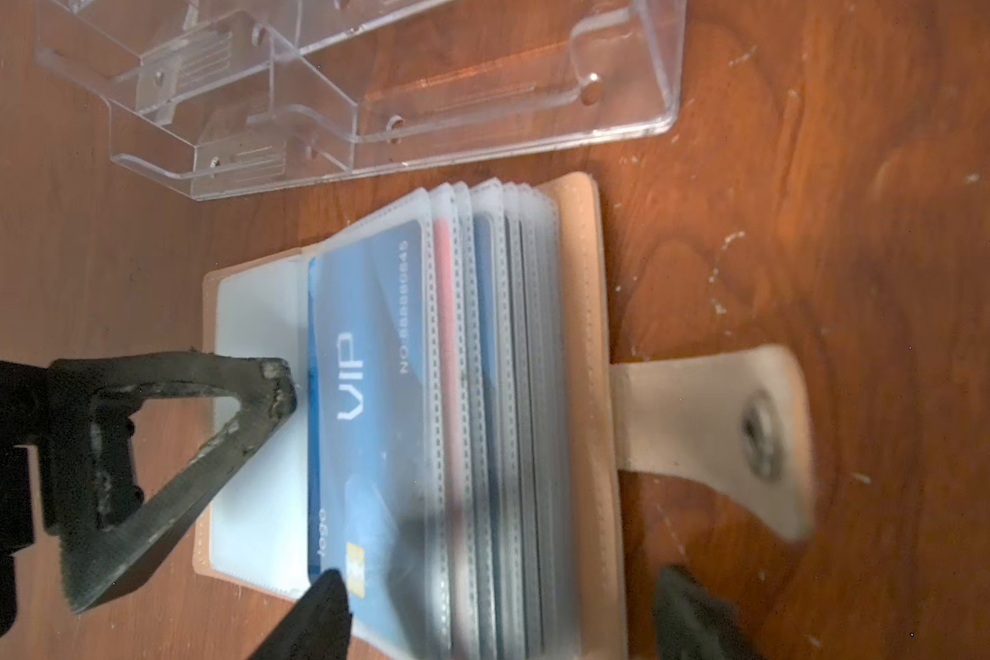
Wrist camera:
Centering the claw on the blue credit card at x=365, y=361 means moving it 0.03 m left and 0.04 m up.
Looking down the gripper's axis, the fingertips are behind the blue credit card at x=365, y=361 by 0.02 m.
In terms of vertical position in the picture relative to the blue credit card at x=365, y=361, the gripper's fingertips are further down.
